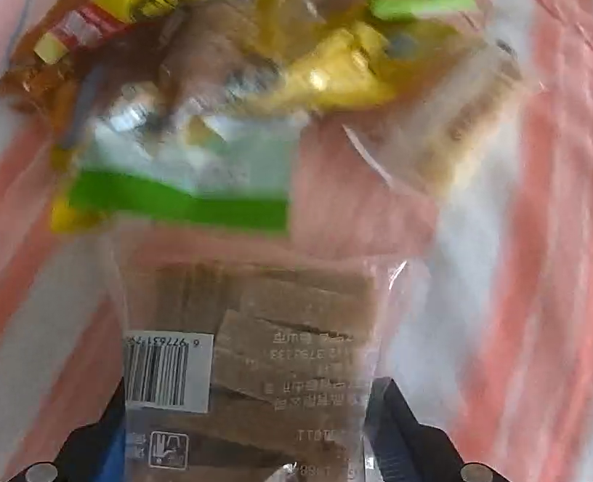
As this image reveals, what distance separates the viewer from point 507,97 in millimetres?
163

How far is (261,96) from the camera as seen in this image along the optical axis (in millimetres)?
128

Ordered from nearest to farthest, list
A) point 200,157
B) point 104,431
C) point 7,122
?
1. point 104,431
2. point 200,157
3. point 7,122

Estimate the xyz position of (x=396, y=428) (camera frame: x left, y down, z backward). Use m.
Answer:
(-0.022, 0.039, -0.087)

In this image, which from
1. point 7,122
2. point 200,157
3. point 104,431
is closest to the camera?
point 104,431

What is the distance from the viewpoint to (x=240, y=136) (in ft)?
0.411

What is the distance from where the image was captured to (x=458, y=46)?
6.74 inches

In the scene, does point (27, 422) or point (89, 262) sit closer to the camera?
point (27, 422)

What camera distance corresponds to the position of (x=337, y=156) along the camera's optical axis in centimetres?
14.3

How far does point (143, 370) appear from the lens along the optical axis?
0.297 feet

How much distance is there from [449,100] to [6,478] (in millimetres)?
196

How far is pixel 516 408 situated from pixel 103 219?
13.6 centimetres

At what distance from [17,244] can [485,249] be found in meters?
0.149

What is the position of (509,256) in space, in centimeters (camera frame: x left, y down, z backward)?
(-6.8, 0.4, -13.2)

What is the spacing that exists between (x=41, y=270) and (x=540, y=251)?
0.160 m

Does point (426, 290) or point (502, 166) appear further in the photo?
point (502, 166)

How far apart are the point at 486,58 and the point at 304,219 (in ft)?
0.384

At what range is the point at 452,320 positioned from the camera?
0.122 meters

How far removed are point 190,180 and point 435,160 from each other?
0.081 m

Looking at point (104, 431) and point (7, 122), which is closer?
point (104, 431)

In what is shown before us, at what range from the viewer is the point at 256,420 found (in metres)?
0.087

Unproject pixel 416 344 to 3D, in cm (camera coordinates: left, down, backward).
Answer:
(-3.3, 2.8, -11.8)

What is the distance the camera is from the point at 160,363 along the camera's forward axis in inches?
3.58
